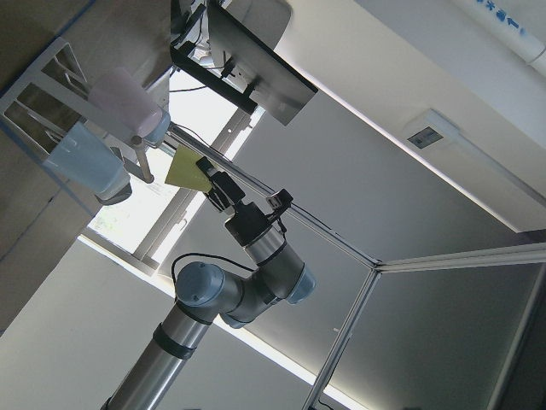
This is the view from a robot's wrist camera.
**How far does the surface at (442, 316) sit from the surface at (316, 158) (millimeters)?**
1405

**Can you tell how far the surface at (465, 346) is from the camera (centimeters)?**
277.5

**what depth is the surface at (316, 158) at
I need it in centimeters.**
274.1

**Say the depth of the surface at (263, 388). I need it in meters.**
2.345

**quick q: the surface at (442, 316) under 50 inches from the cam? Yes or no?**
No

